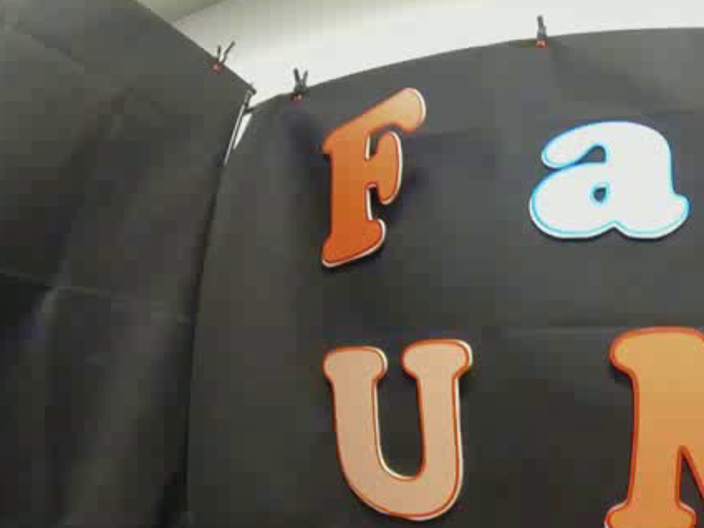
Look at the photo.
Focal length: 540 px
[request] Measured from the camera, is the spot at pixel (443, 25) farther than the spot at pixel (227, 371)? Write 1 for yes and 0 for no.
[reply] 1
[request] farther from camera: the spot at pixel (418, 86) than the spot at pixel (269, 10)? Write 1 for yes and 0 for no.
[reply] 0
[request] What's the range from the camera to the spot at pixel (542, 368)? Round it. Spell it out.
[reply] Twenty-seven inches
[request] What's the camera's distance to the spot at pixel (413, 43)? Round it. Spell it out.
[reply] Forty-seven inches
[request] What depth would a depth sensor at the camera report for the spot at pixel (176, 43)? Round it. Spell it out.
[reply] Forty-seven inches
